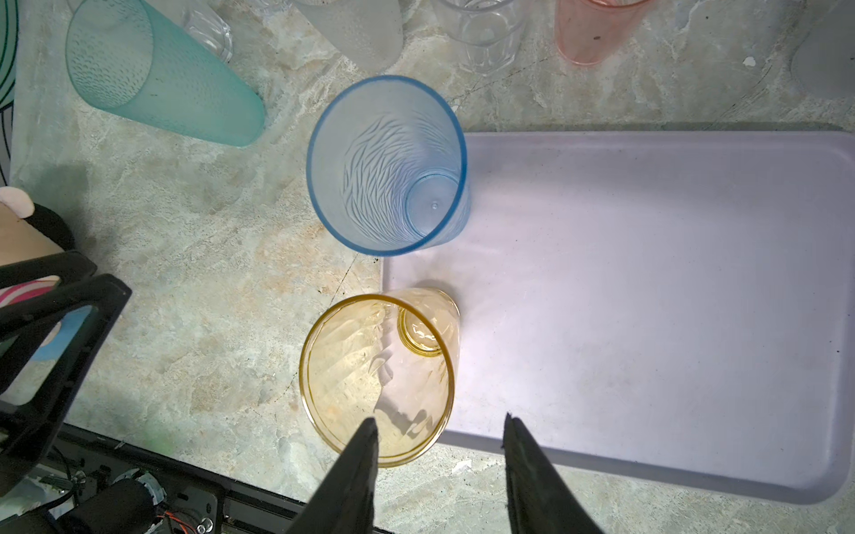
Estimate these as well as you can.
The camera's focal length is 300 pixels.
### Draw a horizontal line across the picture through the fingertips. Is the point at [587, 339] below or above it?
Above

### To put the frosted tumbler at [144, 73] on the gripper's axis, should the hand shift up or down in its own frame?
Up

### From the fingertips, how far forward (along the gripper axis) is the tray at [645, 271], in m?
0.161 meters

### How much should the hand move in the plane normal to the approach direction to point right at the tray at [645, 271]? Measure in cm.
Right by 17.7 centimeters, down by 3.3 centimeters

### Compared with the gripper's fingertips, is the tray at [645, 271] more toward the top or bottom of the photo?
Top

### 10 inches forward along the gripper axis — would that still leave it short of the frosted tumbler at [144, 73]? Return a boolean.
False

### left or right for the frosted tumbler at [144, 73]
Left

